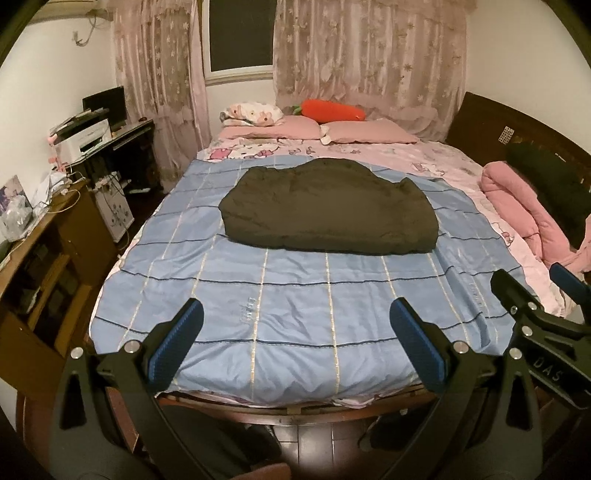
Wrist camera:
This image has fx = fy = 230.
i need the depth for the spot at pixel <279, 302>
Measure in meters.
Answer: 0.468
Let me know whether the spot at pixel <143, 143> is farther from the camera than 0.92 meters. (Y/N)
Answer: Y.
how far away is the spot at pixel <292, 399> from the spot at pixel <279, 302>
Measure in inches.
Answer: 8.2
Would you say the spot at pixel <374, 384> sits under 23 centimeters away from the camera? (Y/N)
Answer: N.
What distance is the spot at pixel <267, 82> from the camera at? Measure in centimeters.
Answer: 146.6
